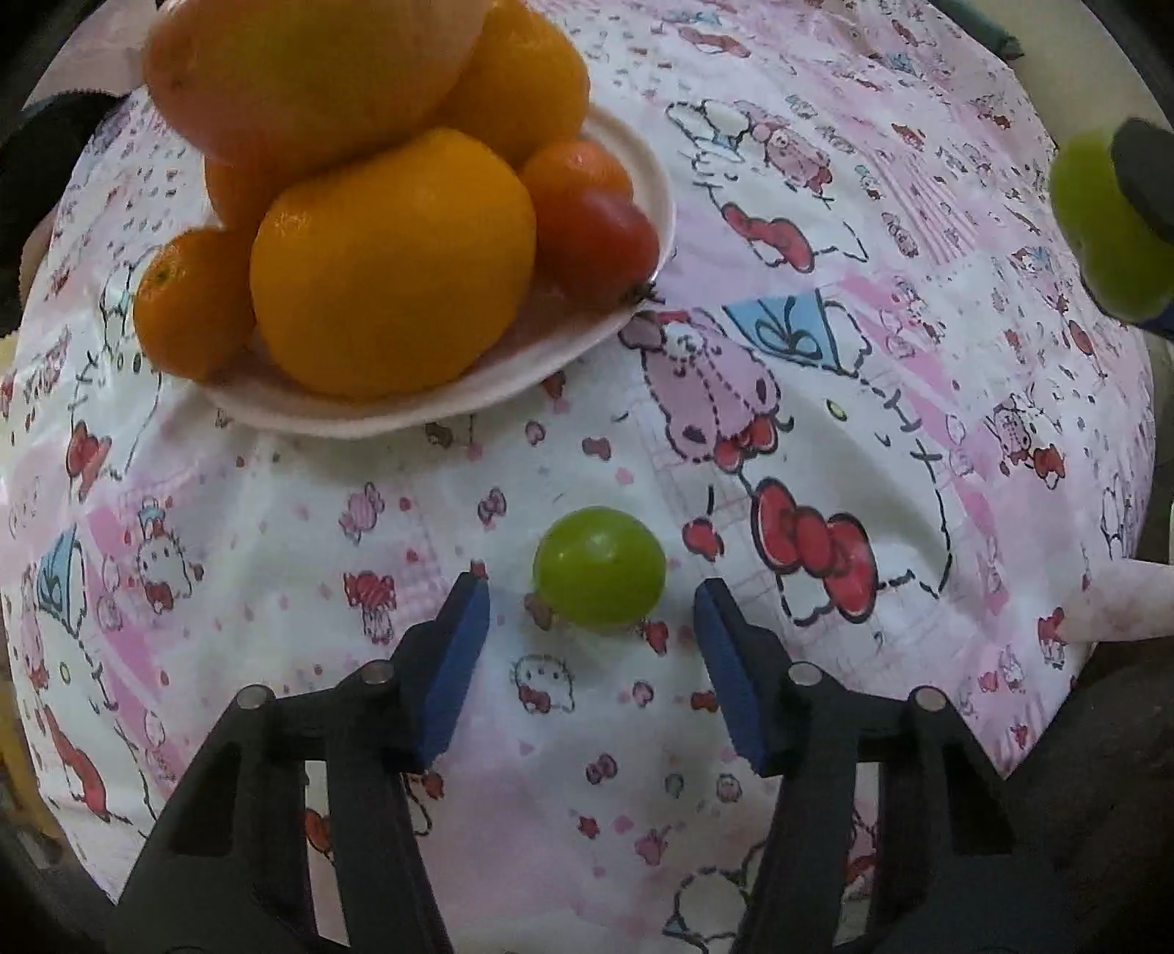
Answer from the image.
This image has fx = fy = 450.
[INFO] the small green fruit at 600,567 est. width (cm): 3
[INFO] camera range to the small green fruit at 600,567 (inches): 4
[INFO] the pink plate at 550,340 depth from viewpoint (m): 0.12
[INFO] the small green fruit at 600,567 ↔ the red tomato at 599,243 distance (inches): 3
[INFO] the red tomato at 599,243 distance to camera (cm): 11
